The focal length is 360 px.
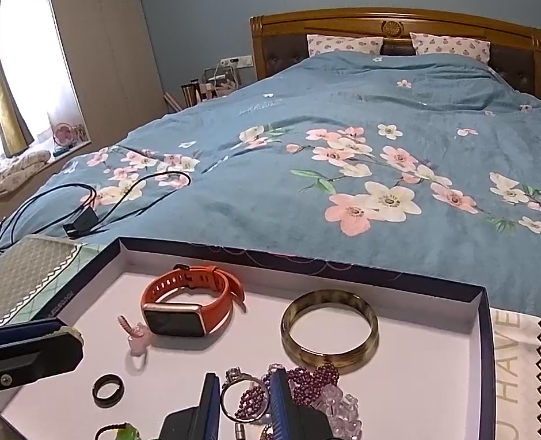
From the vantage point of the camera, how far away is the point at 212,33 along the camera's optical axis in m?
2.37

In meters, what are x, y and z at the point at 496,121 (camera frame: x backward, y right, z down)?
(-0.985, 0.751, -0.372)

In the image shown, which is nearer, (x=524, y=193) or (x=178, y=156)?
(x=524, y=193)

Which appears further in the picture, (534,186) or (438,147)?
(438,147)

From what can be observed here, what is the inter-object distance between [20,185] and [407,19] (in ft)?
8.13

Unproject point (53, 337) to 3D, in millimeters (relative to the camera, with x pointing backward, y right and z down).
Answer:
(-126, -94, 47)

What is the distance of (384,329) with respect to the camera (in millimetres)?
214

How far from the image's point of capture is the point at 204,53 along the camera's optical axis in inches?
98.30

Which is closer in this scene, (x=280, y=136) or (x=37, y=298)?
(x=37, y=298)

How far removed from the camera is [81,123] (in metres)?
2.21

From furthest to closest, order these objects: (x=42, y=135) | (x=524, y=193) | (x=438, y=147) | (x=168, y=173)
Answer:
(x=42, y=135)
(x=168, y=173)
(x=438, y=147)
(x=524, y=193)

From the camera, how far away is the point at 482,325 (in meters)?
0.18

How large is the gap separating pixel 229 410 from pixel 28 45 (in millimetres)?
2849

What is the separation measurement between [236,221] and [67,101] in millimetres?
2344

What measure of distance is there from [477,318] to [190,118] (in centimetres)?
120.7

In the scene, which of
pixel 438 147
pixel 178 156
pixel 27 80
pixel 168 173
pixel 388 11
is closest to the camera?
pixel 438 147

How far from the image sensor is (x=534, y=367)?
0.17m

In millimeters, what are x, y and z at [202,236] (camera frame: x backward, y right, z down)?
(-482, -93, 22)

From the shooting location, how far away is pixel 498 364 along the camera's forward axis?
178mm

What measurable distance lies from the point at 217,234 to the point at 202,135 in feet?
2.24

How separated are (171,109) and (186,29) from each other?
0.74 meters

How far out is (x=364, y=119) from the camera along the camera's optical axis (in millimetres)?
841

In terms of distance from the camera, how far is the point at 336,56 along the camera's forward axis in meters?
1.77
